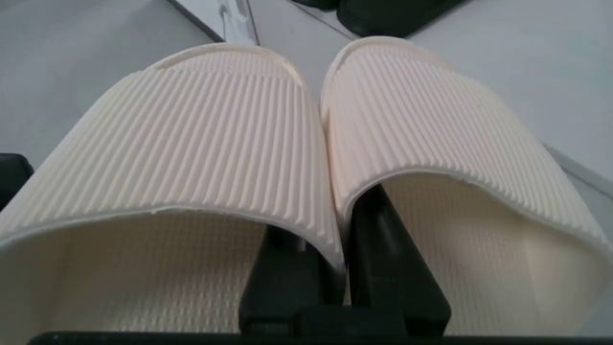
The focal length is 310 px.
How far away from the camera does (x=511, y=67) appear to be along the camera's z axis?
312mm

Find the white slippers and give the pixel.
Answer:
(192,144)

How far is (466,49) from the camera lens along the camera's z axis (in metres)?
0.331

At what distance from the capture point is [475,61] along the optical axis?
32.1 centimetres
